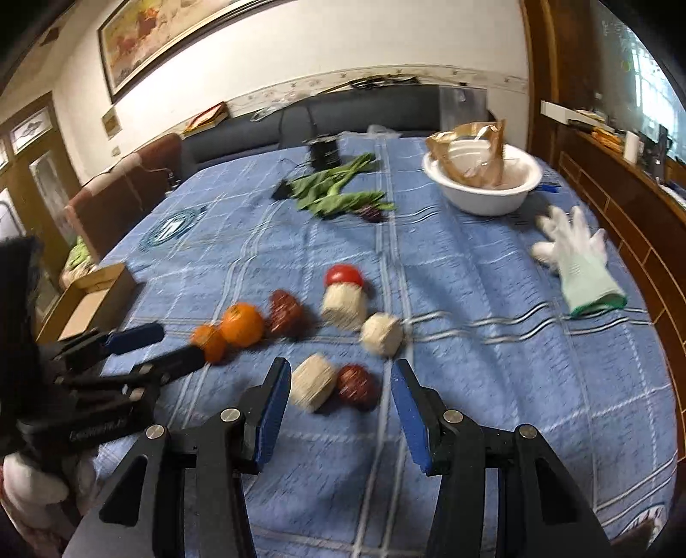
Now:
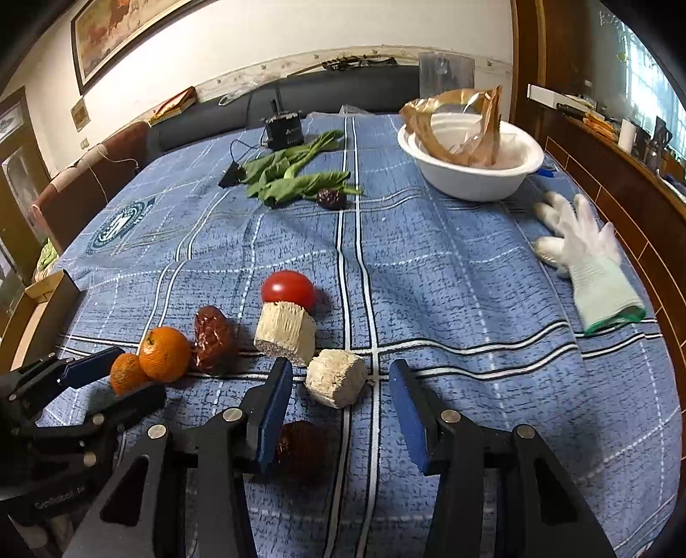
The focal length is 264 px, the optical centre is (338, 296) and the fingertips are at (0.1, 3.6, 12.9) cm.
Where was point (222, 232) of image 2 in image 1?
[283, 236]
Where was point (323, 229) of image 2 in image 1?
[367, 237]
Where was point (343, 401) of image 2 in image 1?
[387, 350]
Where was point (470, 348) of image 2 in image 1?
[476, 321]
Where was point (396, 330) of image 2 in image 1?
[423, 307]
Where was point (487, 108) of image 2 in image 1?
[494, 138]
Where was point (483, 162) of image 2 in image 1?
[492, 183]
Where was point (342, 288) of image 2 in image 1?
[383, 279]
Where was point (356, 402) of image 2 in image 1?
[395, 354]
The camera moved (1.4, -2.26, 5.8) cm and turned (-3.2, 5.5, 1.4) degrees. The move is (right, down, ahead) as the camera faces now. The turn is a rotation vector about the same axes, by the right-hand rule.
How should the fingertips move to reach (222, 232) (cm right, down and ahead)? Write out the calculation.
Same point in image 1: (283, 236)
Lens distortion: too large to triangulate
Depth by eye ≈ 22.4 cm
Right of the camera ≈ -10.8 cm
Down from the camera ≈ -5.9 cm
From the fingertips = (right, down, depth) - fingertips = (-10.8, -5.9, 22.4) - (0.1, 3.6, 12.9) = (-10.9, -9.5, 9.5) cm
Between the fingers? no
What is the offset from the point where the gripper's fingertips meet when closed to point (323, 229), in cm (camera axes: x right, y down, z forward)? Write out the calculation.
Same point in image 1: (367, 237)
Lens distortion: small
Without the rotation = (367, 237) rotated by (3.2, -5.5, -1.4) degrees = (340, 221)
Parallax in x = 340 - 323 = 17 px
Pixels from centre = 340 - 338 = 2 px
Depth = (focal length × move right - pixels from centre × move ahead) / parallax = (264 × 1.4 - 2 × 5.8) / 17 = (369.6 - 11.6) / 17 = 358 / 17 = 21.1 cm
Right of the camera = (x - centre x) × depth / focal length = (323 - 338) × 21.1 / 264 = -1.2 cm
Down from the camera = (y - centre y) × depth / focal length = (229 - 296) × 21.1 / 264 = -5.4 cm
From the fingertips = (right, down, depth) - fingertips = (-1.2, -5.4, 21.1) - (0.1, 3.6, 12.9) = (-1.3, -9.0, 8.2) cm
Between the fingers? no
